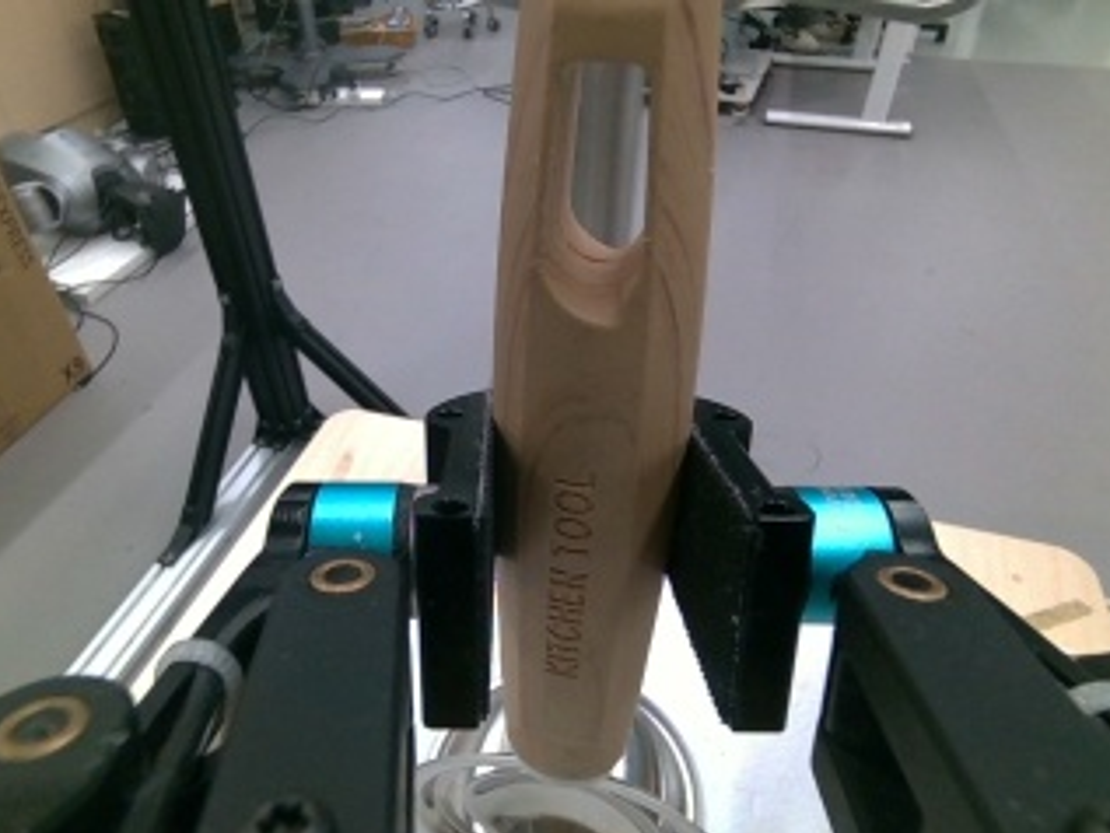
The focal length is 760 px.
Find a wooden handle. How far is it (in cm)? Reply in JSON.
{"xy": [597, 306], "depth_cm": 8.5}
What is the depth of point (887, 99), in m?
2.638
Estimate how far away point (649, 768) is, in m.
0.403
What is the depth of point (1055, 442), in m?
1.473
